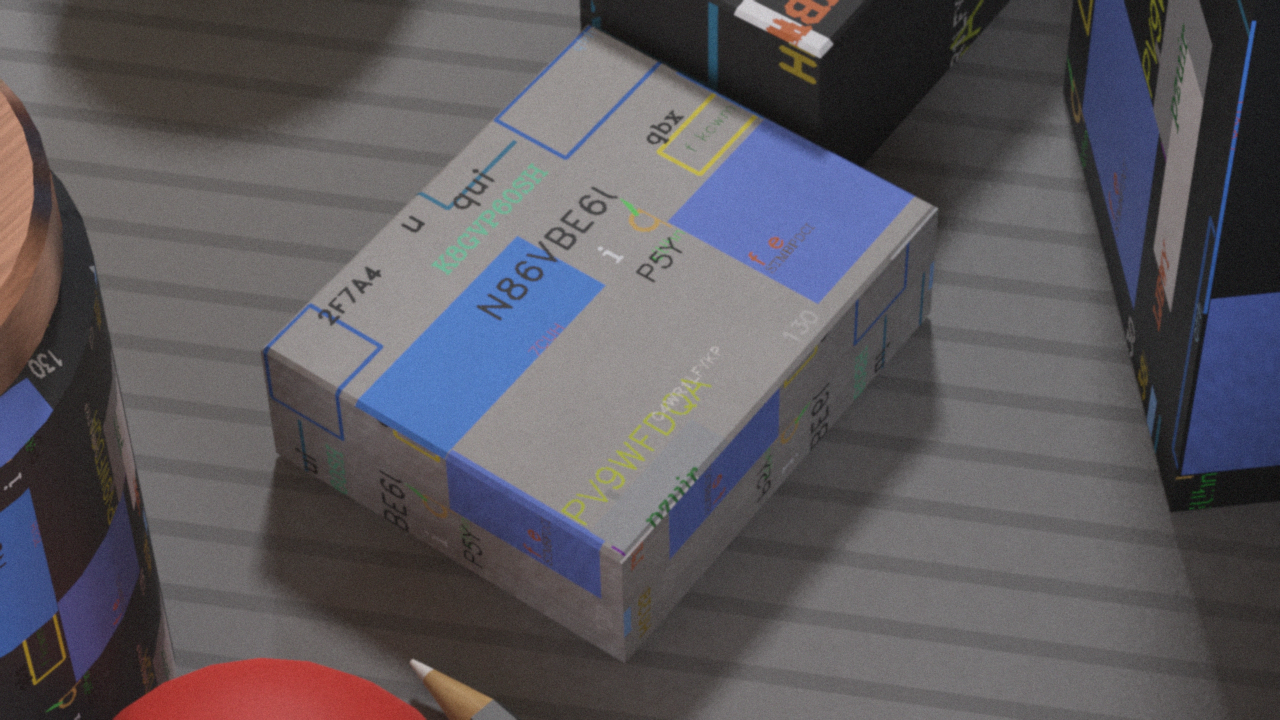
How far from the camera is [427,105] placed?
63.6cm

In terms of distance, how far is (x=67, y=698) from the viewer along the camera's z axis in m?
0.51

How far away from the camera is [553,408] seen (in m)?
0.56

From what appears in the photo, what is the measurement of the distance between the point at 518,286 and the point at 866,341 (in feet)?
0.18

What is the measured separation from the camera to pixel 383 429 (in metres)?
0.56

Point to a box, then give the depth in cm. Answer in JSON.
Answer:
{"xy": [602, 337], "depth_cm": 56.9}

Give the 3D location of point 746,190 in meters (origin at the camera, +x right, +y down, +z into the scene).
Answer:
(0.017, -0.027, 0.587)

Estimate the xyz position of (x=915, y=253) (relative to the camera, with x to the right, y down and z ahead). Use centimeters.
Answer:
(4.3, -1.7, 58.6)

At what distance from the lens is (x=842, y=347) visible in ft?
1.90

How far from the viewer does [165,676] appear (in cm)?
54.4

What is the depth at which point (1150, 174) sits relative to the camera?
569 mm

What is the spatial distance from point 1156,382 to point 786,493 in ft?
0.20

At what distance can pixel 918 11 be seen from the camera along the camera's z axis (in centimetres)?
61.4

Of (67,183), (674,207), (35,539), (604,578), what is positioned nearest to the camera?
(35,539)

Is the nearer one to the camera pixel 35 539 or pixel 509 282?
pixel 35 539

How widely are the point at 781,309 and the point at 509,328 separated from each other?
4.2cm

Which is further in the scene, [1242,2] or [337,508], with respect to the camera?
[337,508]

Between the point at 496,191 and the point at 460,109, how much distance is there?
52 mm
